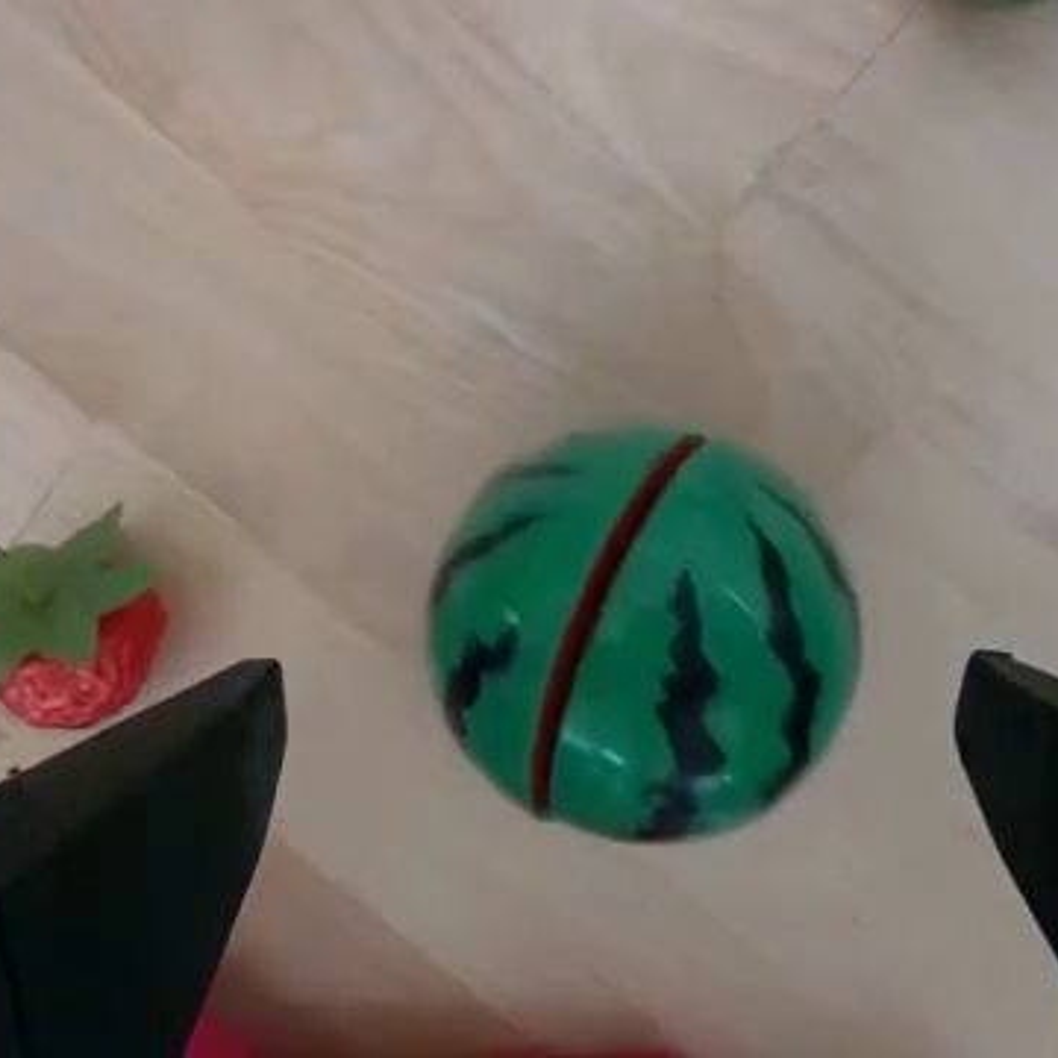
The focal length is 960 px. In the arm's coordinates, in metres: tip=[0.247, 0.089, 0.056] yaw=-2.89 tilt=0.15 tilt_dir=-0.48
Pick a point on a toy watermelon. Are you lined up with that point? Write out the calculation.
Toy watermelon: pixel (645, 636)
Where the gripper would land: (620, 660)
Gap right in the picture ≈ 0.003 m
Gap up in the picture ≈ 0.002 m
Picture right, in the arm's axes = (cos(yaw), sin(yaw)) = (cos(-2.89), sin(-2.89)) = (-0.969, -0.249)
Picture up, in the arm's axes = (-sin(yaw), cos(yaw)) = (0.249, -0.969)
Move = gap right * picture right + gap up * picture up = 0.003 * (-0.969, -0.249) + 0.002 * (0.249, -0.969) = (-0.002, -0.003) m
Target = tip + move = (0.247, 0.089) + (-0.002, -0.003) = (0.245, 0.086) m
Distance to move = sqrt((-0.002)^2 + (-0.003)^2) = 0.004 m
Lined up (within 0.02 m)? 0.004 < 0.02, so yes
